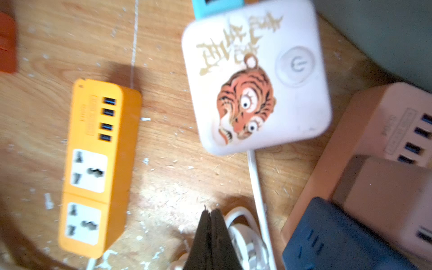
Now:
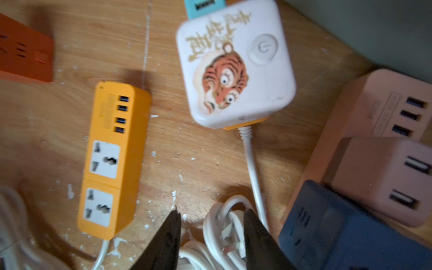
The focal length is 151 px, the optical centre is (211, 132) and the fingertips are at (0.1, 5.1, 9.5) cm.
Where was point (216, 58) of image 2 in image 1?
[236, 74]
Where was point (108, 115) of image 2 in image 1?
[91, 120]
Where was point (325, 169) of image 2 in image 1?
[334, 186]
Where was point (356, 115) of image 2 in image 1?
[369, 131]
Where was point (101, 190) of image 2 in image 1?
[86, 205]
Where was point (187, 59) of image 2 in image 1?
[198, 73]
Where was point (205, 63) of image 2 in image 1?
[221, 79]
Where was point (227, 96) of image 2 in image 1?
[248, 123]
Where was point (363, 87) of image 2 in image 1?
[380, 102]
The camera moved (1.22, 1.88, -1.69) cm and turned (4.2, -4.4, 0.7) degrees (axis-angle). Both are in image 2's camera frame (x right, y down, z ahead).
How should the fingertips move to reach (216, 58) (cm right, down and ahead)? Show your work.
In image 1: (236, 74)
Lens distortion: small
Corrected for the turn = (236, 74) rotated by (-4.2, 4.4, -0.7) degrees = (247, 85)
Disparity in x = 247 - 216 = 31 px
Pixels from centre = 247 - 211 = 36 px
Depth = (focal length * move right - pixels from centre * move ahead) / disparity = (151 * 1.22 - 36 * (-1.69)) / 31 = (184.22 - (-60.84)) / 31 = 245.06 / 31 = 7.9 cm
Right of the camera ~ 0.3 cm
Down from the camera ~ -3.6 cm
From the fingertips = (right, down, depth) - fingertips = (0.3, -3.6, 7.9) - (0.1, 5.1, 9.5) = (0.2, -8.7, -1.6) cm
Is that point where the fingertips would close? no
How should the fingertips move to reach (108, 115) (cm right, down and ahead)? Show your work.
In image 1: (91, 120)
Lens distortion: small
Corrected for the turn = (91, 120) rotated by (-4.2, 4.4, -0.7) degrees = (109, 133)
Disparity in y = 133 - 115 = 18 px
Pixels from centre = 133 - 132 = 1 px
Depth = (focal length * move down - pixels from centre * move ahead) / disparity = (151 * 1.88 - 1 * (-1.69)) / 18 = (283.88 - (-1.69)) / 18 = 285.57 / 18 = 15.9 cm
Right of the camera ~ -10.9 cm
Down from the camera ~ -1.6 cm
From the fingertips = (right, down, depth) - fingertips = (-10.9, -1.6, 15.9) - (0.1, 5.1, 9.5) = (-11.0, -6.7, 6.4) cm
Is that point where the fingertips would close? no
